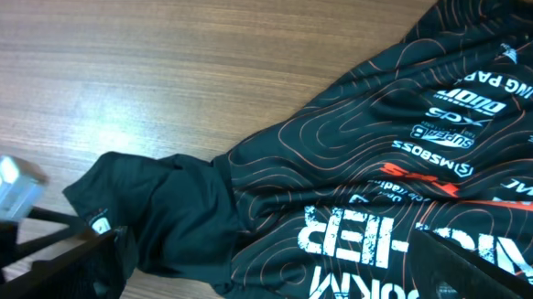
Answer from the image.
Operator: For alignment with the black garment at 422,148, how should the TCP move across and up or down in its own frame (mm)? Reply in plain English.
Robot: Shift 167mm right and 82mm down.
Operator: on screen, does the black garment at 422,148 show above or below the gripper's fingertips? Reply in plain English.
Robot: In the frame, the black garment at 422,148 is above the gripper's fingertips.
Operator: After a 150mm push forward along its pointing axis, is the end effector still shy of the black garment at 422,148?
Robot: yes
